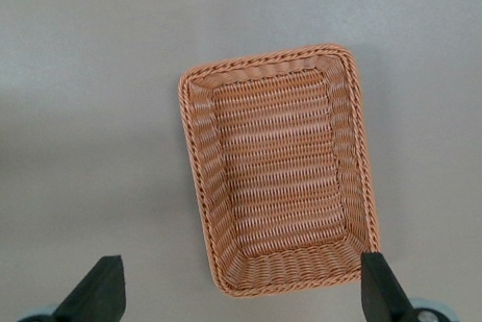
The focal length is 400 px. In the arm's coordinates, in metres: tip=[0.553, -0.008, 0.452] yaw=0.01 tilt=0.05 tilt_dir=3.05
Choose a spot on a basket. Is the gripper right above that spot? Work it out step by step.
Basket: at (273, 120)
Going straight down, the gripper lands at: (275, 121)
Error right in the picture: about -0.003 m
Error up in the picture: about 0.001 m
Picture right, in the arm's axes = (cos(yaw), sin(yaw)) = (cos(0.01), sin(0.01)) = (1.000, 0.010)
Picture up, in the arm's axes = (-sin(yaw), cos(yaw)) = (-0.010, 1.000)
Move = error right * picture right + error up * picture up = -0.003 * (1.000, 0.010) + 0.001 * (-0.010, 1.000) = (-0.003, 0.001) m
New position = tip + move = (0.553, -0.008) + (-0.003, 0.001) = (0.550, -0.007) m
Distance to move = sqrt((-0.003)^2 + 0.001^2) = 0.003 m
Lined up (within 0.02 m)? 0.003 < 0.02, so yes
